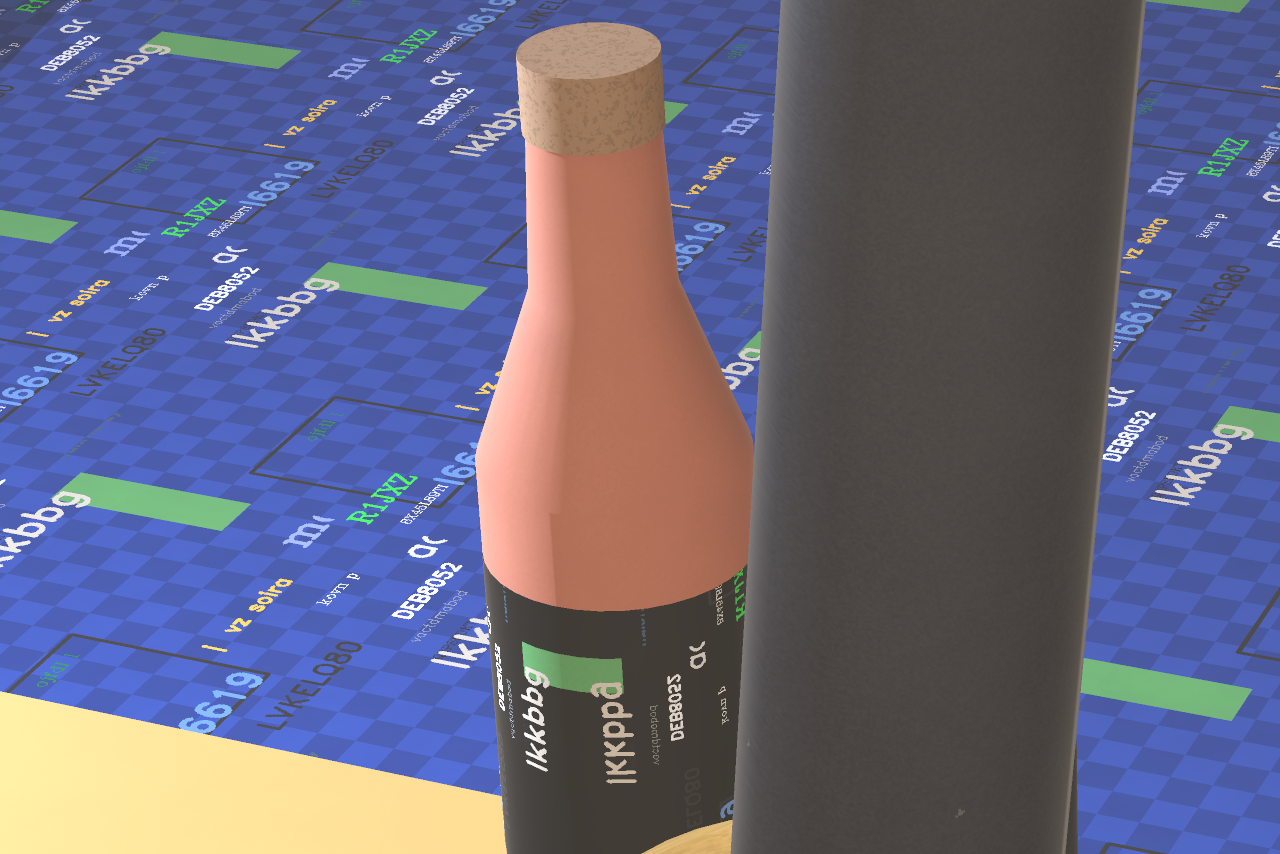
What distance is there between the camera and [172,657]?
8.480 feet

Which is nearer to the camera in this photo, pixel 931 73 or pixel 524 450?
pixel 931 73

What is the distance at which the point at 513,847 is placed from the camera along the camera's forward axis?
101.8cm

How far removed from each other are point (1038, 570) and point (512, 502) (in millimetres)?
377

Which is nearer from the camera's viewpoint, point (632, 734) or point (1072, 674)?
point (1072, 674)

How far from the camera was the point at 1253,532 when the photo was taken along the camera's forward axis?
2.65m

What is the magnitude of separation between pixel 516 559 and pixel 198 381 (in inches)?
76.21

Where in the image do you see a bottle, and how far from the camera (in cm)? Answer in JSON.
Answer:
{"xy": [610, 482], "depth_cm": 95.8}

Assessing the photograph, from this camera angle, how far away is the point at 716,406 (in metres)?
0.97

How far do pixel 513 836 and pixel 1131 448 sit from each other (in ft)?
5.78

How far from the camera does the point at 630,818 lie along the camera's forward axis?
3.259 ft

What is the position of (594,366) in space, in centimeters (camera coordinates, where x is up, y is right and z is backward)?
(1.3, -0.9, -95.5)

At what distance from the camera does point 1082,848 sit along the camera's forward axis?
2360mm

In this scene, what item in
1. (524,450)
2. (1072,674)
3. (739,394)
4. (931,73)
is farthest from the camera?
(739,394)

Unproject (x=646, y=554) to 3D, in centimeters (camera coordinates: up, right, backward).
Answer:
(-2.7, 0.1, -96.4)

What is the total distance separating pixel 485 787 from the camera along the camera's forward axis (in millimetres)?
2444

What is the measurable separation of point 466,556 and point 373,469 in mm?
129

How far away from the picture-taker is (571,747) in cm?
98.8
